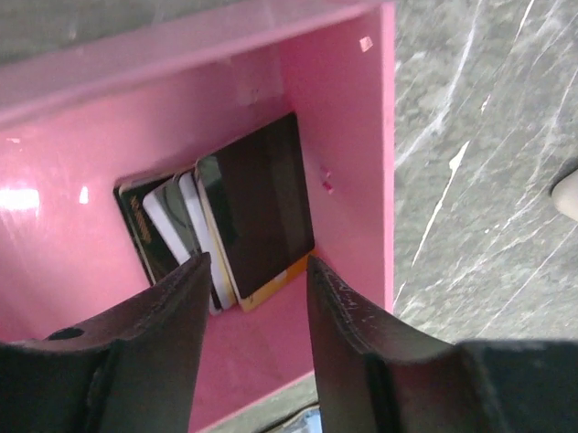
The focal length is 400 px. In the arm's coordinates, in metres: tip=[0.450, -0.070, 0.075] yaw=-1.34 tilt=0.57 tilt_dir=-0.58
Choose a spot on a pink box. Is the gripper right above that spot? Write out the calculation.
Pink box: pixel (17, 138)
Spot straight below the gripper: (224, 215)
Error right in the picture ≈ -0.074 m
Error up in the picture ≈ 0.041 m
Picture right, in the arm's axes = (cos(yaw), sin(yaw)) = (cos(-1.34), sin(-1.34)) = (0.229, -0.973)
Picture up, in the arm's axes = (-sin(yaw), cos(yaw)) = (0.973, 0.229)
Move = error right × picture right + error up × picture up = -0.074 × (0.229, -0.973) + 0.041 × (0.973, 0.229) = (0.023, 0.081) m
Goal = tip + move = (0.450, -0.070) + (0.023, 0.081) = (0.473, 0.011) m
Distance to move = √(0.023² + 0.081²) = 0.084 m
Lined up (within 0.02 m)? 0.084 ≥ 0.02, so no
